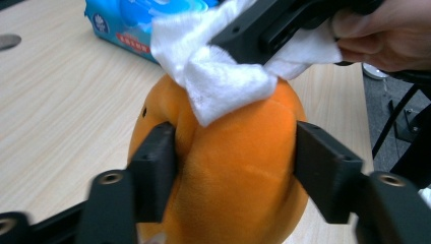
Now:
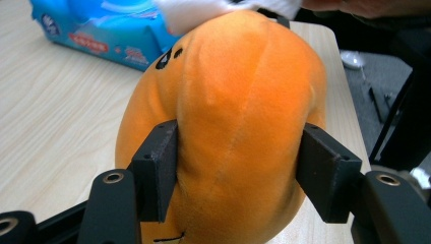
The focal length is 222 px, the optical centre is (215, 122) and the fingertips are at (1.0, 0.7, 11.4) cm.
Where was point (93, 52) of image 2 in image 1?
[135, 51]
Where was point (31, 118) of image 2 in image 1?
[82, 107]
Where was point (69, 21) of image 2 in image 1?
[119, 23]
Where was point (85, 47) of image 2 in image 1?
[129, 46]
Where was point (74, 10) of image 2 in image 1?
[125, 14]
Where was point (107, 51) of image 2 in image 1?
[148, 52]
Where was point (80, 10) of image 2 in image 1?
[130, 15]
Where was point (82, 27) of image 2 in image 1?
[130, 30]
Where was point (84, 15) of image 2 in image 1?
[133, 20]
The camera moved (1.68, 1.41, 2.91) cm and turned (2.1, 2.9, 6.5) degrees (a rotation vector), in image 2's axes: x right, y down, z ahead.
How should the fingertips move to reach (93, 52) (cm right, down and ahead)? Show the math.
Match in image 1: (135, 51)
Lens distortion: small
Without the rotation = (135, 51) rotated by (-2.1, -2.9, -6.5) degrees = (116, 69)
Shift in x = 116 − 93 = 23 px
Pixels from centre = 116 − 215 = -99 px
Depth = (focal length × move right − pixels from centre × move ahead) ÷ shift = (222 × 1.68 − (-99) × 2.91) ÷ 23 = (372.96 − (-288.09)) ÷ 23 = 661.05 ÷ 23 = 28.7 cm
Right of the camera ≈ -16.0 cm
Down from the camera ≈ -9.2 cm
From the fingertips = (right, down, depth) − fingertips = (-16.0, -9.2, 28.7) − (1.0, 0.7, 11.4) = (-17.0, -9.9, 17.3) cm
Between the fingers? no
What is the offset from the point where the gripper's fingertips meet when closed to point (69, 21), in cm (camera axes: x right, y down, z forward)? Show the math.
Match in image 1: (119, 23)
Lens distortion: small
Without the rotation = (119, 23) rotated by (-2.1, -2.9, -6.5) degrees = (97, 42)
Shift in x = 97 − 69 = 28 px
Pixels from centre = 97 − 215 = -118 px
Depth = (focal length × move right − pixels from centre × move ahead) ÷ shift = (222 × 1.68 − (-118) × 2.91) ÷ 28 = (372.96 − (-343.38)) ÷ 28 = 716.34 ÷ 28 = 25.6 cm
Right of the camera ≈ -17.1 cm
Down from the camera ≈ -11.8 cm
From the fingertips = (right, down, depth) − fingertips = (-17.1, -11.8, 25.6) − (1.0, 0.7, 11.4) = (-18.1, -12.5, 14.2) cm
Between the fingers? no
